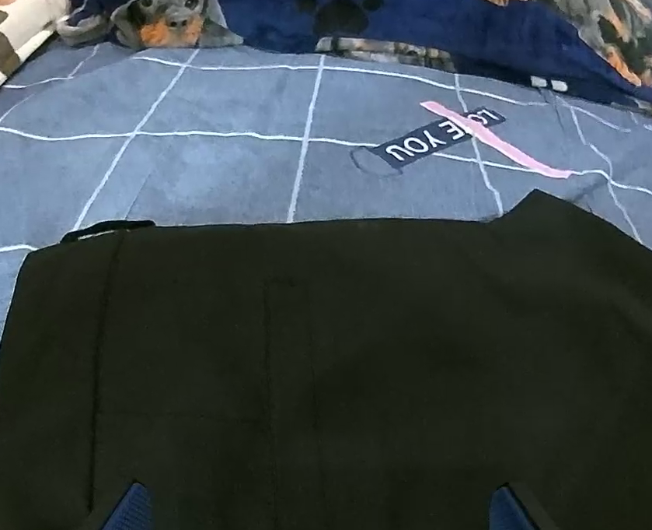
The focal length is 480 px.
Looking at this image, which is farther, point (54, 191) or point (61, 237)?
point (54, 191)

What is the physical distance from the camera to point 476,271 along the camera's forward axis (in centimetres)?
22.5

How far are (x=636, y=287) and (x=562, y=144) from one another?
182mm

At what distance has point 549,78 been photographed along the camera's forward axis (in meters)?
0.456

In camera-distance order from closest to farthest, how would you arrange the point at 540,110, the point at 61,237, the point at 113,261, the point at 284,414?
the point at 284,414, the point at 113,261, the point at 61,237, the point at 540,110

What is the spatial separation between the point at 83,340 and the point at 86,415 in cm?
3.0

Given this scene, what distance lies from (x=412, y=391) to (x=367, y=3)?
0.385 m

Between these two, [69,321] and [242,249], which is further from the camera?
[242,249]

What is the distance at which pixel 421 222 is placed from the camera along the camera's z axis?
0.243 meters

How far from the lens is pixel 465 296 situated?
0.213 m

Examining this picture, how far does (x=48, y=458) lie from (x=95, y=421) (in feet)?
0.072

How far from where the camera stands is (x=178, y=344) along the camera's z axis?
0.170 metres

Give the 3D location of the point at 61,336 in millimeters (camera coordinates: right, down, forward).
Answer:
(-102, 24, 162)

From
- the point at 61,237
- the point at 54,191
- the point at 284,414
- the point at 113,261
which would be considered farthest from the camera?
the point at 54,191

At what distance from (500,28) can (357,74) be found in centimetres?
16.4

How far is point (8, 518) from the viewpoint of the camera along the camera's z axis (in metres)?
0.117

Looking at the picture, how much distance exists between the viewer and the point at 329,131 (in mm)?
339

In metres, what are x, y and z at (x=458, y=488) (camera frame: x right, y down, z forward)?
(0.049, 0.079, 0.154)

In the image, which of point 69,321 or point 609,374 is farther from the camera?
point 609,374

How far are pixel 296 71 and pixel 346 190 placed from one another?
0.178 m

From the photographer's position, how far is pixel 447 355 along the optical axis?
0.191 m

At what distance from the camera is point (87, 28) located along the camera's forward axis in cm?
43.8

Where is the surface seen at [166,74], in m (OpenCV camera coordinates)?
(-0.142, -0.179, 0.397)
